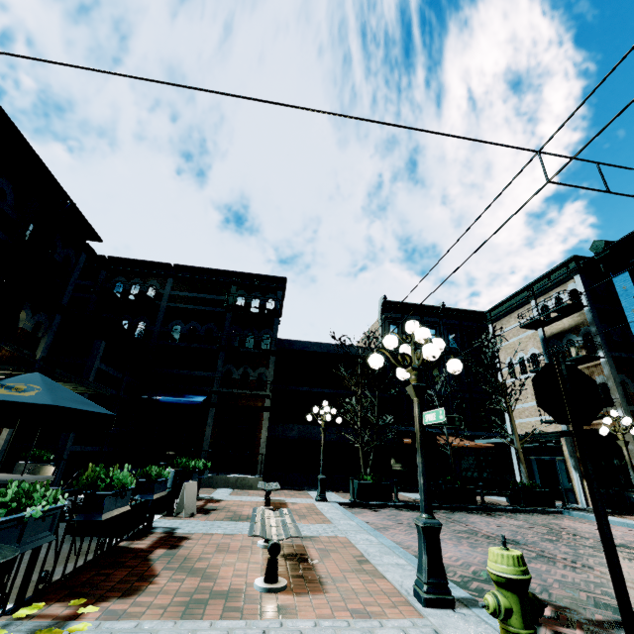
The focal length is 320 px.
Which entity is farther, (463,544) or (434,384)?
(434,384)

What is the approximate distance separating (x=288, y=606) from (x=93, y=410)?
386cm

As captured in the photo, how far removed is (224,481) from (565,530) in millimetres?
12778

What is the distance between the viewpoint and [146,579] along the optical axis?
414 cm

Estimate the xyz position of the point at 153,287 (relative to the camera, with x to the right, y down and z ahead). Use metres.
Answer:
(-9.67, -1.72, 18.70)

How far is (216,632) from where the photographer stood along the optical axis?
116 inches

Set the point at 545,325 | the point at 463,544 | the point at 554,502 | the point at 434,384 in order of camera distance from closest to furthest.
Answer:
the point at 463,544
the point at 554,502
the point at 545,325
the point at 434,384

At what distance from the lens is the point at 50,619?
306 cm

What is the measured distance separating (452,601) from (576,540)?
7502mm

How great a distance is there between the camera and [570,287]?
672 inches

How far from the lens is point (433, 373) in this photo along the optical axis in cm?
2450

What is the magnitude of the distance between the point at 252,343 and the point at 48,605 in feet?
54.5

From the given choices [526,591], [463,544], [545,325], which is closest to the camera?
[526,591]

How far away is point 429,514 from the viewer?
414cm

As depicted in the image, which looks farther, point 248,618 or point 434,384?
point 434,384

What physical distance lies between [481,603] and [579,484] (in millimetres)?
18402

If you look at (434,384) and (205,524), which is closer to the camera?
(205,524)

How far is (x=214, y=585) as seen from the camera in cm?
404

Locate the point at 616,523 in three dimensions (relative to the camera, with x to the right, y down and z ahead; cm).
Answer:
(1049, 723, 1110)

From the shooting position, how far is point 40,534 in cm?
286

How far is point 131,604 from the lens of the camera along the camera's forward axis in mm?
3457

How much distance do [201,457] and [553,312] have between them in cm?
1993

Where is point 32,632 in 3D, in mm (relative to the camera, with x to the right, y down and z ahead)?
(-2506, 2776, 2789)
